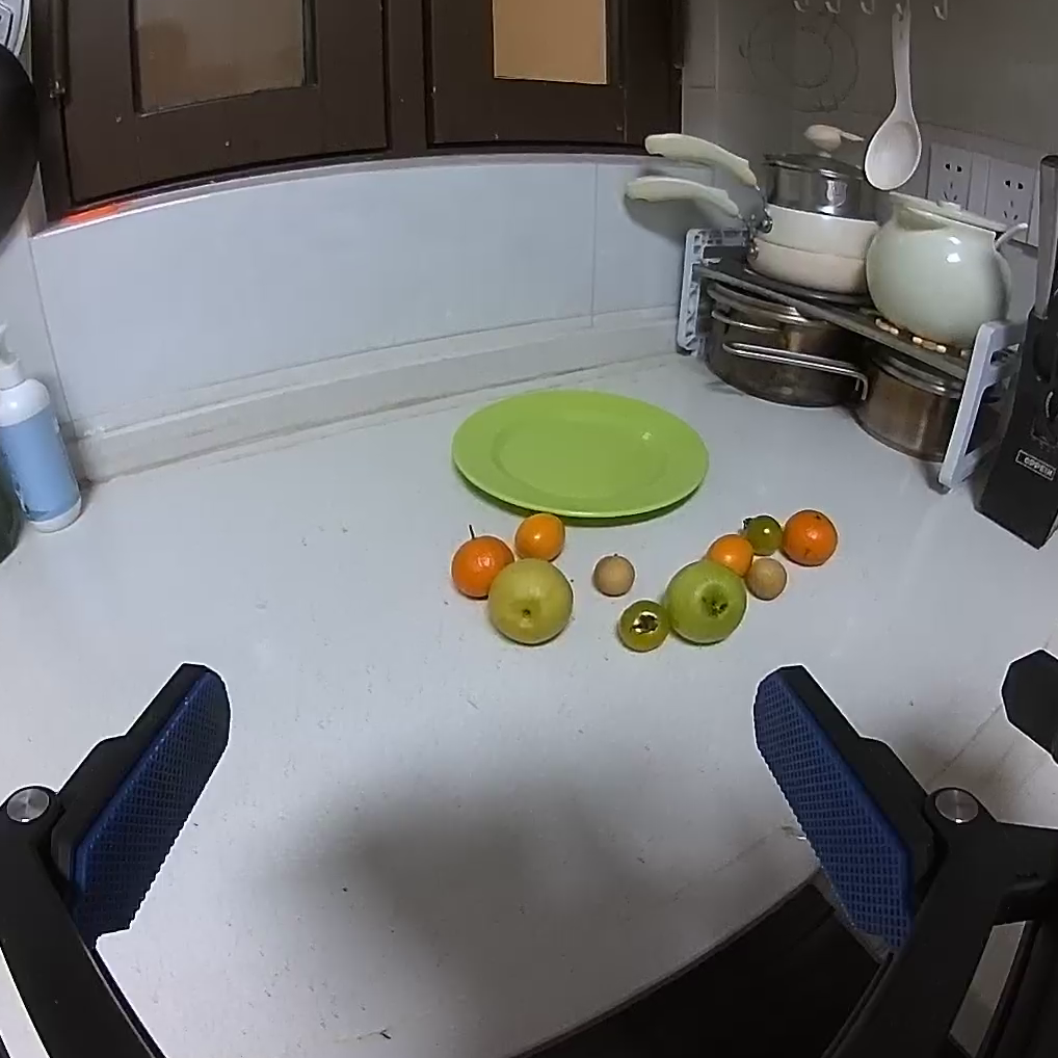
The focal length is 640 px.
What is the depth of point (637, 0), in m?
0.619
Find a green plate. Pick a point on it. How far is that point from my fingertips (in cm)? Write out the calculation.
Where the fingertips would meet: at (491, 655), depth ≈ 13.1 cm
Green plate: at (564, 451), depth ≈ 56.8 cm
Forward = object depth - fingertip depth = 56.8 - 13.1 = 43.7 cm
Right of the fingertips ≈ 6.4 cm
Down from the fingertips ≈ -6.8 cm
Total distance = √(forward² + right² + down²) = √(43.7² + 6.4² + (-6.8)²) = 44.7 cm
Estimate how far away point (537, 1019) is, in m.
0.186
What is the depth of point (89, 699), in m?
0.321
